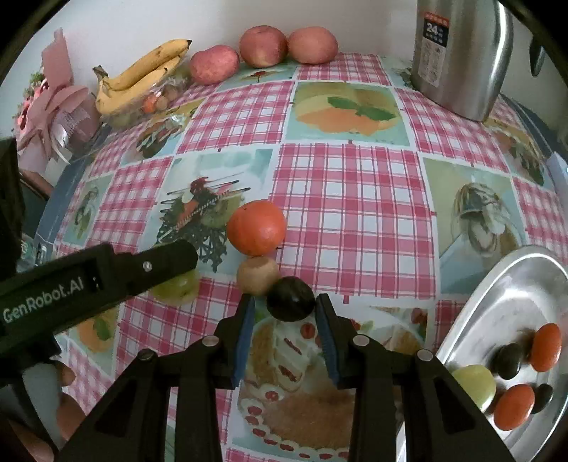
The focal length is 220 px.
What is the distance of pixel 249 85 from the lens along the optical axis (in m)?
0.236

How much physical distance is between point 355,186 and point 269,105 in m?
0.138

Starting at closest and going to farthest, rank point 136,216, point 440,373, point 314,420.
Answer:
1. point 440,373
2. point 314,420
3. point 136,216

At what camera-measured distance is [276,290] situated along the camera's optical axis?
0.390ft

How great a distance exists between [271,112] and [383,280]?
0.630ft

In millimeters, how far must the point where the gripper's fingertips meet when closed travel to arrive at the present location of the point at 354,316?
43

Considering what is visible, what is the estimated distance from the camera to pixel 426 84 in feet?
0.546

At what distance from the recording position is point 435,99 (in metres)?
0.170

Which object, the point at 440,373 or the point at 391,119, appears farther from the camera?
the point at 391,119

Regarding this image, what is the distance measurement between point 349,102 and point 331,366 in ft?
0.761

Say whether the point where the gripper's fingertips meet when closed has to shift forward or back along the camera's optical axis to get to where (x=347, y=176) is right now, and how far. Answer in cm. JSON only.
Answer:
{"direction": "forward", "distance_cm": 2.6}

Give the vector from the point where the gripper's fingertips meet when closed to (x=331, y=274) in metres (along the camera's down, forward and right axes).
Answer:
(-0.018, 0.004, 0.029)

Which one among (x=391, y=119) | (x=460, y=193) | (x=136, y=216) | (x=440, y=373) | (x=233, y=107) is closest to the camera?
(x=440, y=373)

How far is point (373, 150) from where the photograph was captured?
0.522 feet

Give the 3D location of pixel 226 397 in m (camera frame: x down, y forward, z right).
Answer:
(0.102, 0.116, -0.038)

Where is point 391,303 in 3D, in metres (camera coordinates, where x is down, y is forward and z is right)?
(0.036, 0.119, 0.066)

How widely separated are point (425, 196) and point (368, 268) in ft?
0.247

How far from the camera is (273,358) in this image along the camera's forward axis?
122 mm

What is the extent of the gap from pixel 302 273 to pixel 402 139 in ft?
0.490

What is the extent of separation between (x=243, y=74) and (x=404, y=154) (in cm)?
27.3

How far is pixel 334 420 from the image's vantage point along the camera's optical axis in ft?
0.325

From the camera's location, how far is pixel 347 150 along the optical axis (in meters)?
0.164

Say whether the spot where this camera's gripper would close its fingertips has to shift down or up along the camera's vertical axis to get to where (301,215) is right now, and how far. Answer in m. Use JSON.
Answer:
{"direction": "up", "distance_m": 0.057}

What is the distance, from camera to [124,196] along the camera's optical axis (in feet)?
0.684

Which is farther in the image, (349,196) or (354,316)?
(349,196)

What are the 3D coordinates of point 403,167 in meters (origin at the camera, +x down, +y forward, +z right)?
(-0.062, 0.149, 0.097)
